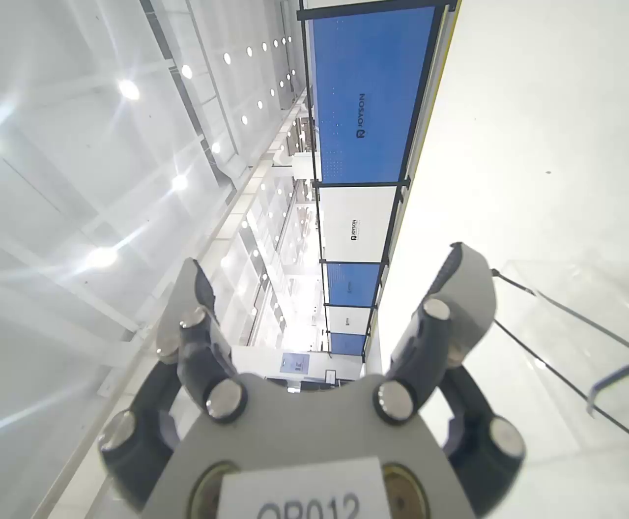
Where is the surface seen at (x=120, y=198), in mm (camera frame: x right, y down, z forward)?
(-2620, -557, 2743)

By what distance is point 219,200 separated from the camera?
426.0cm

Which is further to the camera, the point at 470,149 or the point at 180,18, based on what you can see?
the point at 180,18

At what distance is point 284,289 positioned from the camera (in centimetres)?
552.7

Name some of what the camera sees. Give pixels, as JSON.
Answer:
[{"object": "zip ties", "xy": [551, 365]}]

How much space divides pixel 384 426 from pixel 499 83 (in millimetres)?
305

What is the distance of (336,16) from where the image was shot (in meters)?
0.995

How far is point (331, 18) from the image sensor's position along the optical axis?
100.2 cm

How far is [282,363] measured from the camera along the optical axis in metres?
3.920

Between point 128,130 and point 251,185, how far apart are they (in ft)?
7.392

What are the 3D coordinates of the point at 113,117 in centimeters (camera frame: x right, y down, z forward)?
(-253.7, -147.3, 256.1)

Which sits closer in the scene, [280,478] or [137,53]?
[280,478]

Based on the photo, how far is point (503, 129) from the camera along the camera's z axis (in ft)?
0.692

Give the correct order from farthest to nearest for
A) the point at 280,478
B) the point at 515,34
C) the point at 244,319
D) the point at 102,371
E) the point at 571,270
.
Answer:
the point at 244,319 → the point at 102,371 → the point at 515,34 → the point at 571,270 → the point at 280,478

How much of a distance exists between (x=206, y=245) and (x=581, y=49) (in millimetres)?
4705

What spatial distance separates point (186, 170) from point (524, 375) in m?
4.350

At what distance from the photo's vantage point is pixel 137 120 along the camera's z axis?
9.198 ft

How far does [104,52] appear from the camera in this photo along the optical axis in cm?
241.7
